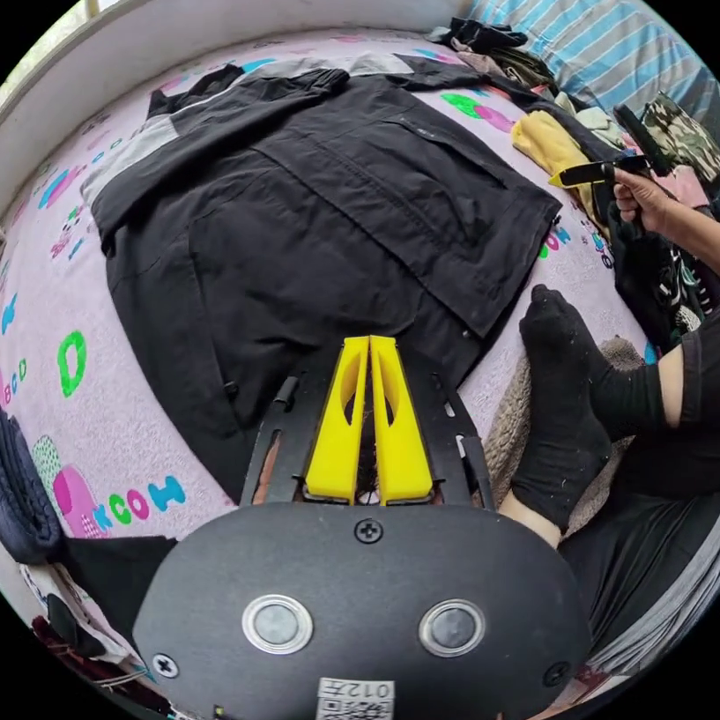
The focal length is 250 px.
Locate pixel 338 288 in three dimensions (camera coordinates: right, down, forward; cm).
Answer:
(-2.1, -7.0, 23.7)

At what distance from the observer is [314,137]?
27.2 centimetres

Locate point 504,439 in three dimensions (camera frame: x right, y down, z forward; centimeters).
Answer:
(14.7, 8.3, 22.2)

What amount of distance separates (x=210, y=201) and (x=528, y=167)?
599 millimetres

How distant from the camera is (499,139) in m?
0.353

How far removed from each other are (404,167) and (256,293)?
26.2cm

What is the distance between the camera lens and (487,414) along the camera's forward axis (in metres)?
0.253

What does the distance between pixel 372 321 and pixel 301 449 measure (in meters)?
0.176

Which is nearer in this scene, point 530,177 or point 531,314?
point 531,314

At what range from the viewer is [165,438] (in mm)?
208

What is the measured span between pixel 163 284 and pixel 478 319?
0.358 m

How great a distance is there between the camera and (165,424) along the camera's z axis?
21.1 centimetres

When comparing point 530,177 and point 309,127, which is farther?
point 530,177

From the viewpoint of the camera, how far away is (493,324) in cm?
25.2

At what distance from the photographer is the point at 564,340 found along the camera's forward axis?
0.618ft

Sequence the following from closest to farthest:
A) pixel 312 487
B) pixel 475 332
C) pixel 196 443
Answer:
1. pixel 312 487
2. pixel 196 443
3. pixel 475 332

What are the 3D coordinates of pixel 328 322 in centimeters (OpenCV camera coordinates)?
(-2.9, -3.4, 22.5)

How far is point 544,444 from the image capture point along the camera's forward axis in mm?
198

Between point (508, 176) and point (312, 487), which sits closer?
point (312, 487)

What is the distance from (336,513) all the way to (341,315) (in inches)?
7.47

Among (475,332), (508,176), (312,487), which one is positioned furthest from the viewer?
(508,176)

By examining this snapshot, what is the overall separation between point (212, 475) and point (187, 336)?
0.468 feet

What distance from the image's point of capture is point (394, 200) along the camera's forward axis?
26.4 centimetres
